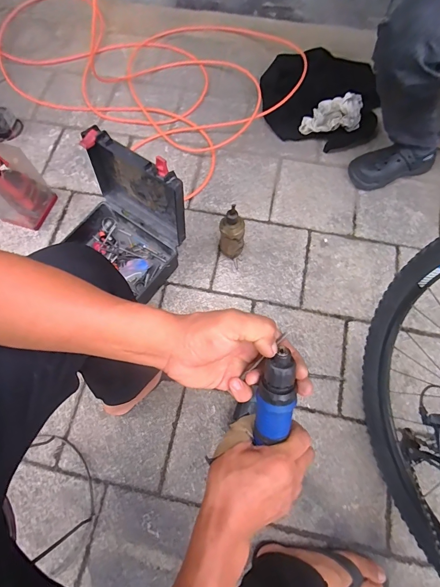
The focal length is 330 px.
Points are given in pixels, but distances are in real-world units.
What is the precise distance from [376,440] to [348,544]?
0.724 ft

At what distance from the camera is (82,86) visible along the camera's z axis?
45.30 inches

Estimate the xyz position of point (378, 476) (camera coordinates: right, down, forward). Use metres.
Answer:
(0.355, 0.411, 0.750)

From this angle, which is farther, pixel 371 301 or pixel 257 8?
pixel 257 8

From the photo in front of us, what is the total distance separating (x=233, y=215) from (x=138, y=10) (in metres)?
1.138

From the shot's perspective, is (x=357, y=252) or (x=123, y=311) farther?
(x=357, y=252)

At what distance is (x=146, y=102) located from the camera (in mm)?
1132

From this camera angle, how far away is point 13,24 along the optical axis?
128.3 centimetres

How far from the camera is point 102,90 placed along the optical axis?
114.5 cm

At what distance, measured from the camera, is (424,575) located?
68.5 cm

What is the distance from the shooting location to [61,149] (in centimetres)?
107.8

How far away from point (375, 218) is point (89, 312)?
0.915 m

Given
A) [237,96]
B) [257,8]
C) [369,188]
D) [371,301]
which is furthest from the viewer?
[257,8]

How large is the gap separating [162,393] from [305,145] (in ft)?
2.884

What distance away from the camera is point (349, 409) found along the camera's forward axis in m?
0.806

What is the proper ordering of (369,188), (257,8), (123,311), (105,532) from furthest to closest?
(257,8), (369,188), (105,532), (123,311)

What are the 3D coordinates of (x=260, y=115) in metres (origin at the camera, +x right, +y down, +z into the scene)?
(0.130, -0.575, 1.056)

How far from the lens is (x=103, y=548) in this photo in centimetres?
70.6

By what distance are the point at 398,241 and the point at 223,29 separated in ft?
3.404

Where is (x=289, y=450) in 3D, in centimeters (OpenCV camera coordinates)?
(7.6, 17.3, 36.6)

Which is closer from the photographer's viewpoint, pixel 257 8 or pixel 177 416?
pixel 177 416

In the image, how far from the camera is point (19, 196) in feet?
2.998

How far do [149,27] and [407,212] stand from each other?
1220 millimetres
